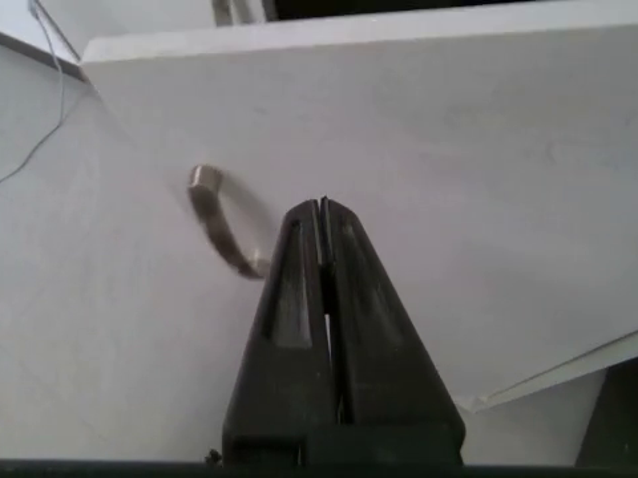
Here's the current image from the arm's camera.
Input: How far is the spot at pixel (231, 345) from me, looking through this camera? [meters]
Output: ~0.858 m.
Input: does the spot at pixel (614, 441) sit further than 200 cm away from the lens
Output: No.
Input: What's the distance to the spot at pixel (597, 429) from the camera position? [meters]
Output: ~0.772 m.
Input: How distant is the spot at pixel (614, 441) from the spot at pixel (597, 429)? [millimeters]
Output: ~54 mm.
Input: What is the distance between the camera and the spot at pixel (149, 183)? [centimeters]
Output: ~103.5 cm.
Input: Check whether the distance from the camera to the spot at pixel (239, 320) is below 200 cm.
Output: Yes.
